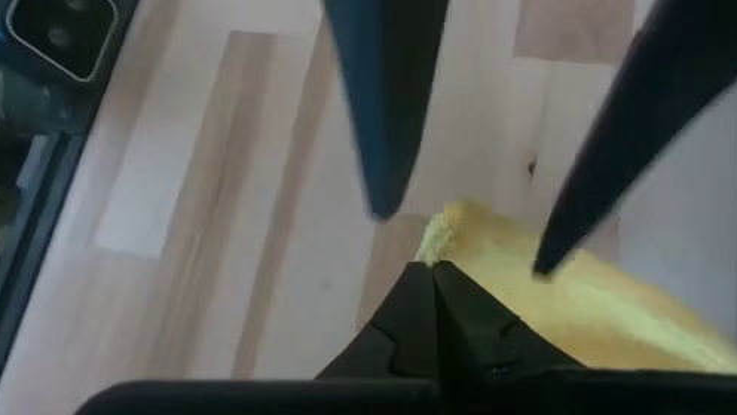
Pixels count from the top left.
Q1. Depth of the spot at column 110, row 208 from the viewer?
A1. 21.4 centimetres

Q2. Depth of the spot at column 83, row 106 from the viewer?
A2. 22.4 centimetres

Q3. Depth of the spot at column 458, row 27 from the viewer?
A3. 20.9 centimetres

